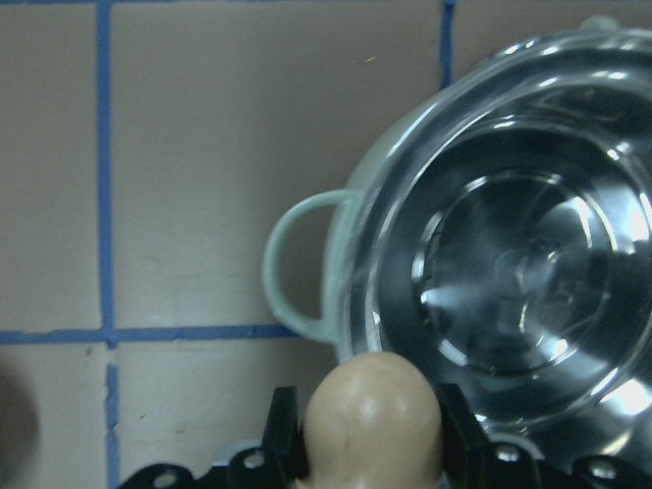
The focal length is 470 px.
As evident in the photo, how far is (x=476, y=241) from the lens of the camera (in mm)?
301

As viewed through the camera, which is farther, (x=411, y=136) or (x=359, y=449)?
(x=411, y=136)

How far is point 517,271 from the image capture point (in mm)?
306

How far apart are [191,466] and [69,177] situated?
21.6 centimetres

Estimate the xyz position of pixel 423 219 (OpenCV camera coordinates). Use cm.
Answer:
(5.7, -1.5, 29.0)

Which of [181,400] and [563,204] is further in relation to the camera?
[181,400]

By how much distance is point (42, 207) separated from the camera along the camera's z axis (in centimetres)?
31.9

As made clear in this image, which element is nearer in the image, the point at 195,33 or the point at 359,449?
the point at 359,449

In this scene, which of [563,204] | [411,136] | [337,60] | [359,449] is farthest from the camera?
[337,60]

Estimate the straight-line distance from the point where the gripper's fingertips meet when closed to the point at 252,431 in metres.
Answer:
0.20

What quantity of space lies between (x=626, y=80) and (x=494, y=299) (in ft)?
0.47

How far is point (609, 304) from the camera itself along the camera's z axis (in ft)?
1.01

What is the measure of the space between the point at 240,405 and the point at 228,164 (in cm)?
16.8

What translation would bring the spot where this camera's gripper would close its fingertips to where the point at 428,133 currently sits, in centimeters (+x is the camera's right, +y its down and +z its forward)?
(3.3, -10.8, 5.4)

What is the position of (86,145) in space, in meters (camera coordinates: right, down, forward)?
(-0.165, -0.067, 0.318)

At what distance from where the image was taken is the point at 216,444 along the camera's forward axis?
0.33m

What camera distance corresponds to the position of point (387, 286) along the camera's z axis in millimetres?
289

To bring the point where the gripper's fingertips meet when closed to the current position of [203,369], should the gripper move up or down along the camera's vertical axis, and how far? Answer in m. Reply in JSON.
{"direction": "down", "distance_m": 0.029}

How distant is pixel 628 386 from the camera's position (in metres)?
0.29

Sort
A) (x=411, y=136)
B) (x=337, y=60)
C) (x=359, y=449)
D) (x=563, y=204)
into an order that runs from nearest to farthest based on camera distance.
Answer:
1. (x=359, y=449)
2. (x=411, y=136)
3. (x=563, y=204)
4. (x=337, y=60)

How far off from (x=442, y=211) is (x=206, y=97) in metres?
0.17

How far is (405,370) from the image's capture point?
13.9cm

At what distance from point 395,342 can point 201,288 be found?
138 millimetres

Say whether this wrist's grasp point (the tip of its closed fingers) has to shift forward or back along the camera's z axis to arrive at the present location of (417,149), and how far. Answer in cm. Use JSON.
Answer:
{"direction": "forward", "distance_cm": 5.7}

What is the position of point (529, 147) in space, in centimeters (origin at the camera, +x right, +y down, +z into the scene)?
(11.8, -5.7, 28.0)

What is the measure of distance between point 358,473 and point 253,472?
0.101ft

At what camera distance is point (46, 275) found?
322 mm
